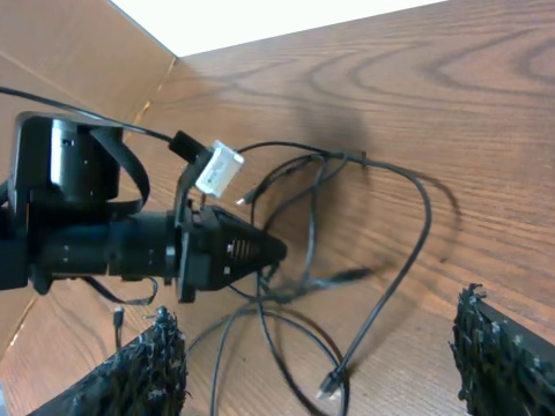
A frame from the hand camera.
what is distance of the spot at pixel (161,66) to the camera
Around 92.0 cm.

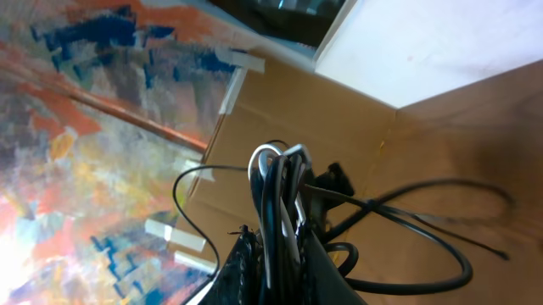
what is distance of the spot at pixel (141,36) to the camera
Around 101.1 cm.

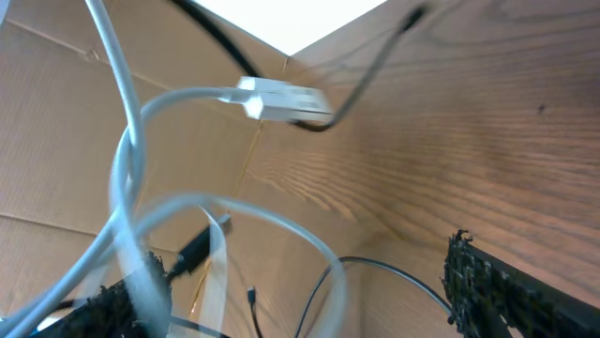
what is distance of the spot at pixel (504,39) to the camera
Around 27.9 cm.

